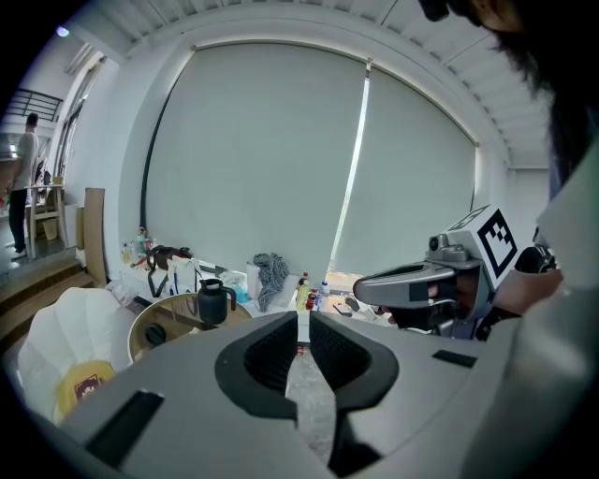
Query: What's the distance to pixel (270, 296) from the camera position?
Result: 81.6 centimeters
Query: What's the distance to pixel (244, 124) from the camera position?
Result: 80.1 centimeters
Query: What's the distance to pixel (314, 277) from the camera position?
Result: 101.8 centimeters
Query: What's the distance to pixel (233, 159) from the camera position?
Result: 85.1 centimeters
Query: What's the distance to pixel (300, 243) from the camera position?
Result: 96.9 centimeters
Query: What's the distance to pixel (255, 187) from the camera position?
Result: 89.3 centimeters
